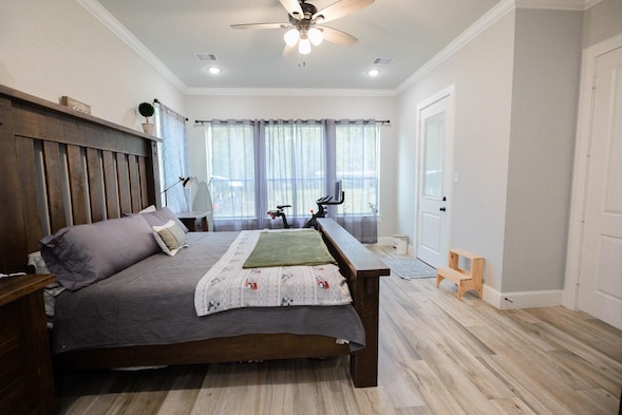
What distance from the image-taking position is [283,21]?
8.54 feet

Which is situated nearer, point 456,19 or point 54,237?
point 54,237

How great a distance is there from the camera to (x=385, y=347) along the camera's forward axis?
1985 mm

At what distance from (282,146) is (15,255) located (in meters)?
3.51

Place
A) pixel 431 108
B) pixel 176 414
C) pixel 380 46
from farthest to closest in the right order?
pixel 431 108 → pixel 380 46 → pixel 176 414

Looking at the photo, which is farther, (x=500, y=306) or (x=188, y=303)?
(x=500, y=306)

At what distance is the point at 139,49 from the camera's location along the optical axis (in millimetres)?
2952

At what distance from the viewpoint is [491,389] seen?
1.58 m

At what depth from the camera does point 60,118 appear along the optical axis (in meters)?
1.81

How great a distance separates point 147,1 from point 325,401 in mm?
3202

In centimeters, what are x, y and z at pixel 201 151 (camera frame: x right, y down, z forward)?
(-180, -92, 446)

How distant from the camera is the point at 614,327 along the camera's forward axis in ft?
7.17

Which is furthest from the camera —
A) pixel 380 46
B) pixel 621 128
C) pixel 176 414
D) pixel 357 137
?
pixel 357 137

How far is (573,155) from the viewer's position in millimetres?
2433

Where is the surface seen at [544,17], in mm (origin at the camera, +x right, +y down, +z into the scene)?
(1971, -1606, 2307)

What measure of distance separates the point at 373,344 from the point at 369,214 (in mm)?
3362

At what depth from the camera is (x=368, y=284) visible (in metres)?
1.52

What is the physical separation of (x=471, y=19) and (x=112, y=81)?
343 cm

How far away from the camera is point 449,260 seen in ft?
10.2

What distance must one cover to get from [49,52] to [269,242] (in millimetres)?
2044

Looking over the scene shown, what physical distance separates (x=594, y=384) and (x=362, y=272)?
1.54 m

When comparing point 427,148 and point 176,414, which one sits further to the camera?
point 427,148

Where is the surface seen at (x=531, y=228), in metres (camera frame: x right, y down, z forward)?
(2.00, 0.19, 2.49)
